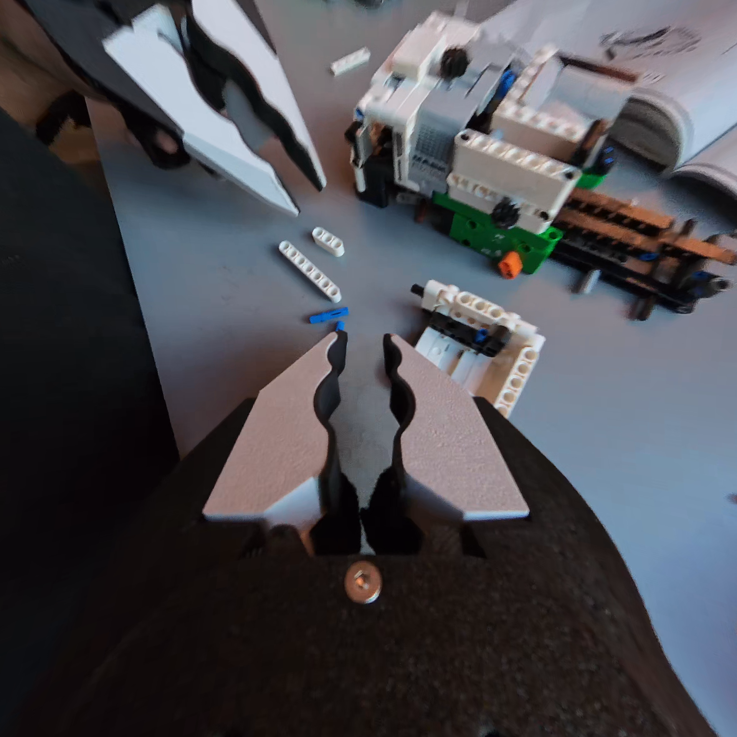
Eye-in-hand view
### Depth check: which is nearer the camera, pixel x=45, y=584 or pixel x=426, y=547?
pixel x=426, y=547

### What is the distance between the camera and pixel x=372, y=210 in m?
approximately 0.212 meters

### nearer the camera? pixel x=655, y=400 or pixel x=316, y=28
pixel x=655, y=400

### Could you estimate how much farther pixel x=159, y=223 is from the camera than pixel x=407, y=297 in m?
approximately 0.036 meters

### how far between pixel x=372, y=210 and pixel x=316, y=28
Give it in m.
approximately 0.201 meters

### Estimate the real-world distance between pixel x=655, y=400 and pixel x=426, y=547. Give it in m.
approximately 0.174 meters

